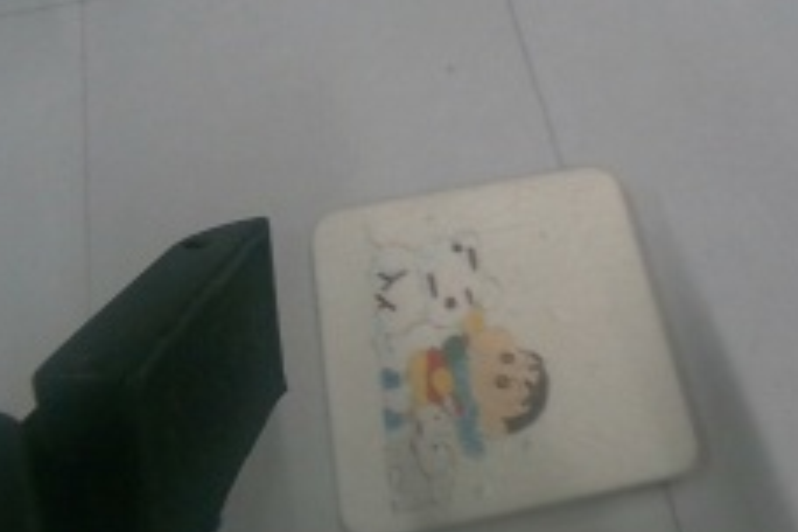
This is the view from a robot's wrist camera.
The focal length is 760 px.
- Looking at the small white square eraser at [509, 404], how wide is it, in centimeters? Round it. Number only.
= 6
